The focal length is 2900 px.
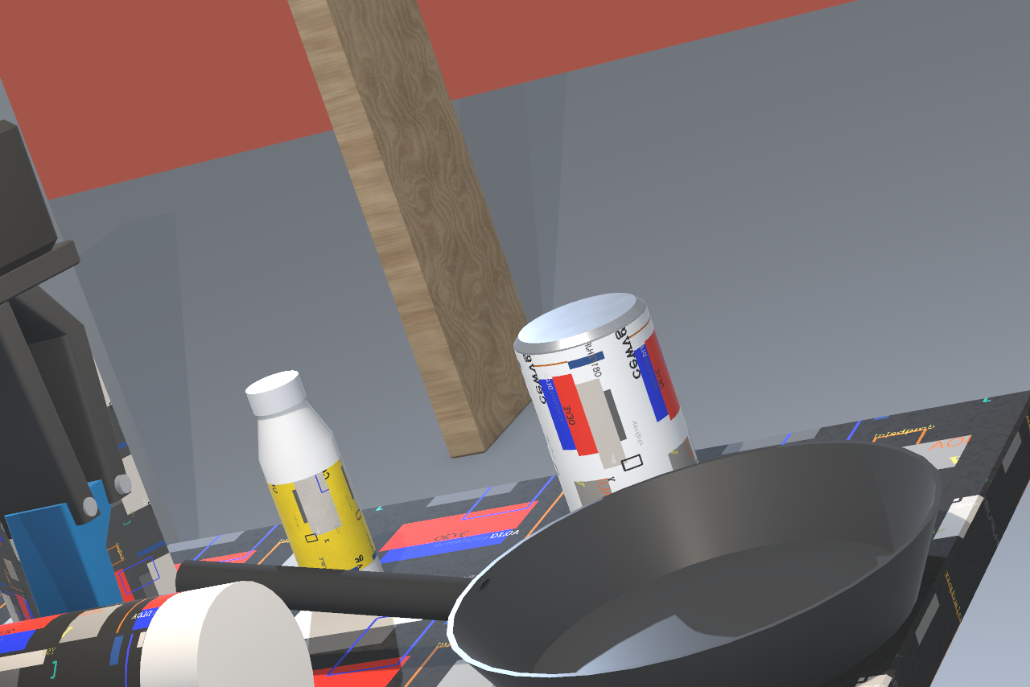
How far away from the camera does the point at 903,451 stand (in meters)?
1.381

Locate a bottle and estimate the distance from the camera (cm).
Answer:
(309,479), 155.2 cm

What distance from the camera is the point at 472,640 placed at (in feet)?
4.466

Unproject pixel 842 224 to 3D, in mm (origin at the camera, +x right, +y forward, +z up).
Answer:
(497, 4401, 181)

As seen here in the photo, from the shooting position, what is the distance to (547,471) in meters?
3.751

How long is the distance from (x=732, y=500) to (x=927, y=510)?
14.1 centimetres

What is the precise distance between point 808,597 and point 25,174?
75.7 cm

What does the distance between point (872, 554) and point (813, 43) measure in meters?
4.391

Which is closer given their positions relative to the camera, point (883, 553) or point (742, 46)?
point (883, 553)

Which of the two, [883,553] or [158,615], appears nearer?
[158,615]

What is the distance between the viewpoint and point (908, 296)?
3.950m

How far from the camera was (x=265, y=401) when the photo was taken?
1546mm

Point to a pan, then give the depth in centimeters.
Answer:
(674, 576), 144.1 centimeters

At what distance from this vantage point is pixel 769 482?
1.444 metres

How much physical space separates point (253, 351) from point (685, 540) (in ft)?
11.279

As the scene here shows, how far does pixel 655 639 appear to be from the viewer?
137.2 centimetres

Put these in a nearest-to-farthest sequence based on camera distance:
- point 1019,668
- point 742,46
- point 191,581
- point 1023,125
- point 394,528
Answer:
point 191,581 → point 394,528 → point 1019,668 → point 1023,125 → point 742,46

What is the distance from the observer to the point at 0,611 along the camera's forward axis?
1.761 meters

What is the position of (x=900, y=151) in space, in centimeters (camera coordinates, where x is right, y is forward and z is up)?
(62.3, 469.6, 31.0)
